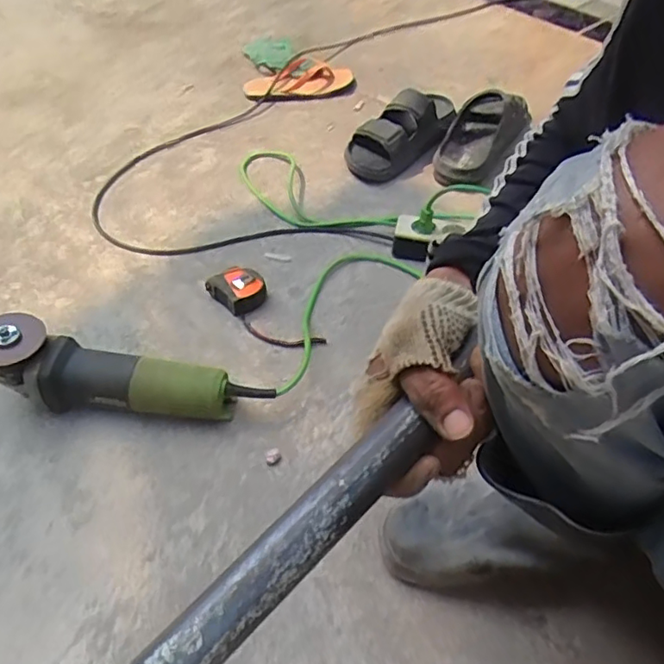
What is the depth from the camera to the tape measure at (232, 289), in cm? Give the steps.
Edge pixels: (214, 299), (263, 278)
True size parallel to the image plane ≈ 7.3 cm
Apparent size = √((263 - 214)² + (299 - 278)²) = 53 px
Focal length ≈ 590 px
Distance from the camera = focal length × true size / apparent size = 590 × 7.3 / 53 = 81.3 cm
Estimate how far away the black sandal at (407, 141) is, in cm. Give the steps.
Edge pixels: (353, 175), (445, 96)
True size parallel to the image plane ≈ 21.2 cm
Apparent size = √((445 - 353)² + (175 - 96)²) = 121 px
Distance from the camera = focal length × true size / apparent size = 590 × 21.2 / 121 = 103.4 cm
